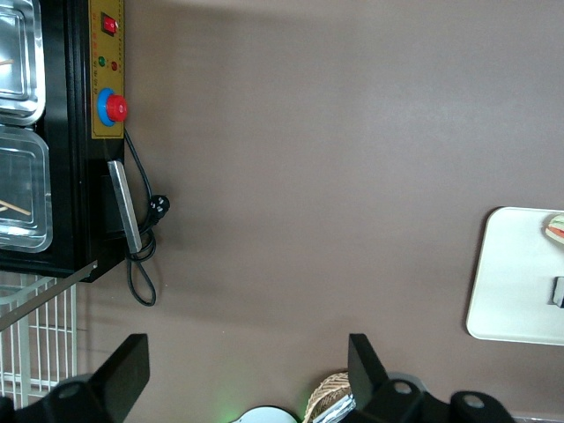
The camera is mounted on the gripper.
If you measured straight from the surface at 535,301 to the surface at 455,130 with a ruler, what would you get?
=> about 13.5 inches
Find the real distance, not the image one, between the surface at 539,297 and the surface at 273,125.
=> about 22.0 inches
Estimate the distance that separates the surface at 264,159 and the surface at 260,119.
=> about 2.6 inches
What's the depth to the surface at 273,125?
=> about 22.3 inches
